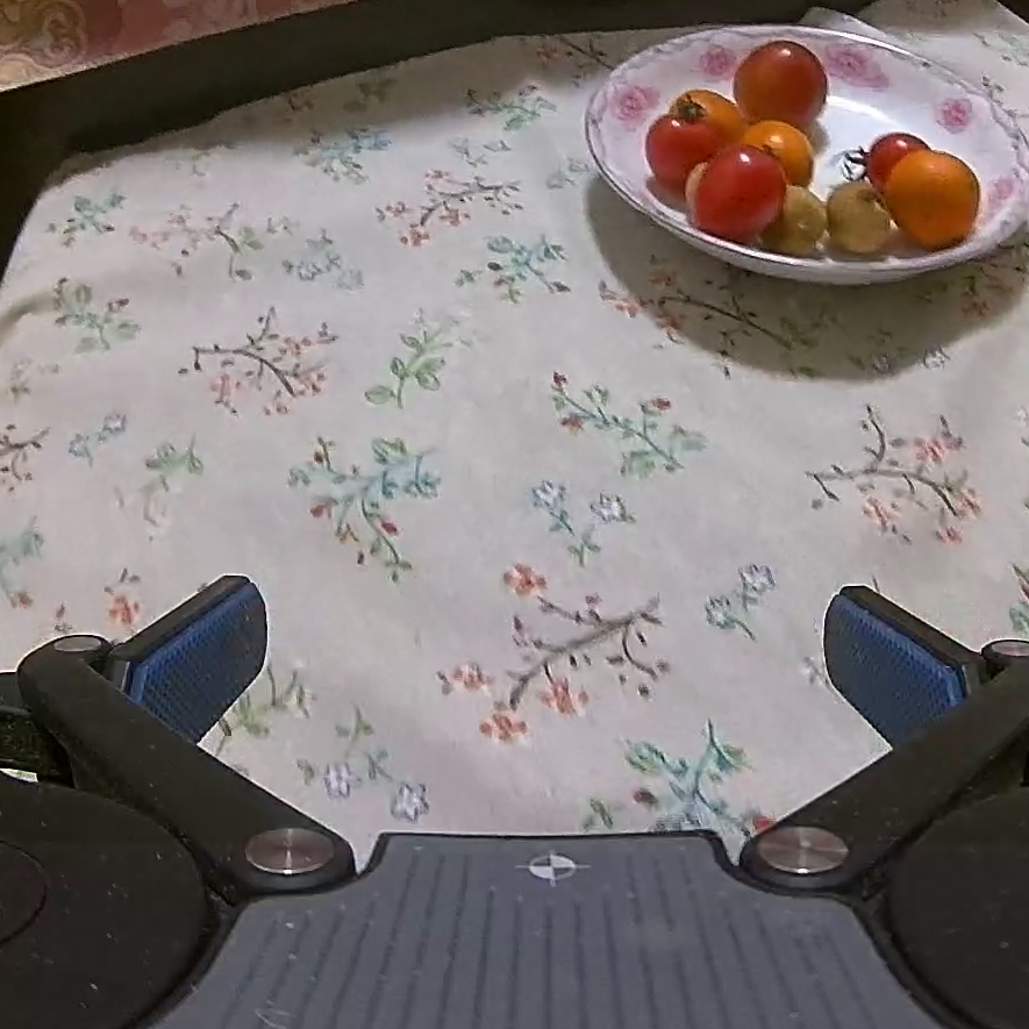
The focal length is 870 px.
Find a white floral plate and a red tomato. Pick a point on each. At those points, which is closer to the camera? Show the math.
White floral plate: pixel (886, 91), depth ≈ 36.7 cm
Red tomato: pixel (737, 201), depth ≈ 27.7 cm
Comparison: 27.7 < 36.7
Answer: red tomato
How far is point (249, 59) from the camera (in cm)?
40.2
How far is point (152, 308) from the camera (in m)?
0.320
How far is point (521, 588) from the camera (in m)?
0.233
